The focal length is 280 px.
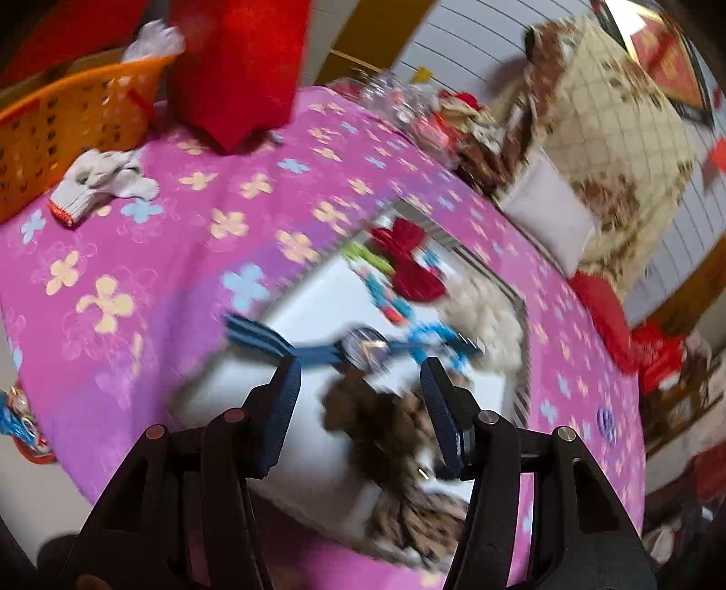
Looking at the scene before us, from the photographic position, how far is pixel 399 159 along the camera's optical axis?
54.6 cm

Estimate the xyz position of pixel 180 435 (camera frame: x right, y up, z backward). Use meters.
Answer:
(-0.057, -0.044, -0.067)

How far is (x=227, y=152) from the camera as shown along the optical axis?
0.938 feet

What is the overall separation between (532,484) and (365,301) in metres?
0.262

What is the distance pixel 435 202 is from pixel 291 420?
1.466 feet

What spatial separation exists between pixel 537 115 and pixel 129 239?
110.6 cm

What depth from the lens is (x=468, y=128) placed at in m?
0.820

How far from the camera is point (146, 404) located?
0.118 metres

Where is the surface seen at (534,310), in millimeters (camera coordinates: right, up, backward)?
(308, -25, -421)

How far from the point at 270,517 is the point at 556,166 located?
4.215 ft

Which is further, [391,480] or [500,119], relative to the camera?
[500,119]

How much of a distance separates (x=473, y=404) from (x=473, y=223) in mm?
504

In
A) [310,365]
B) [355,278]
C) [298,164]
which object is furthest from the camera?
[298,164]

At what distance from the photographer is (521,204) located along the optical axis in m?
0.816

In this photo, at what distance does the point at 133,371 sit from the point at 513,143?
1.110 metres

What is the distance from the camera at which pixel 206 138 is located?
0.294m

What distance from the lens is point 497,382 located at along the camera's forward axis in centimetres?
25.9

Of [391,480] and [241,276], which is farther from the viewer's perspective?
[241,276]

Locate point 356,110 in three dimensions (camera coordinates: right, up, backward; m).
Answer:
(-0.006, 0.495, -0.628)

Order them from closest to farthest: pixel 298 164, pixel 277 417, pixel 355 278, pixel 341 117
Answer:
pixel 277 417 < pixel 355 278 < pixel 298 164 < pixel 341 117

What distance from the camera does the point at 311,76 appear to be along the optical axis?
107.1 centimetres

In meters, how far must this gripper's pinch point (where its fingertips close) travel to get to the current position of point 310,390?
0.060

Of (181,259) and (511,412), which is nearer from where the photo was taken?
(181,259)

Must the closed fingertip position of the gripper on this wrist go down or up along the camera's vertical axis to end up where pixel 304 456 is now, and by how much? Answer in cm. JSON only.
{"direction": "down", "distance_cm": 6.1}

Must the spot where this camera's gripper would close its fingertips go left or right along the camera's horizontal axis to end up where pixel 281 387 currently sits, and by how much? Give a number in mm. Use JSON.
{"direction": "left", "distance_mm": 28}

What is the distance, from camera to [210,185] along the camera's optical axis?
245mm

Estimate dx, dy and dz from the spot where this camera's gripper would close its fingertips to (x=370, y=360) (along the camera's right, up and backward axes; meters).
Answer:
(0.008, -0.011, -0.065)
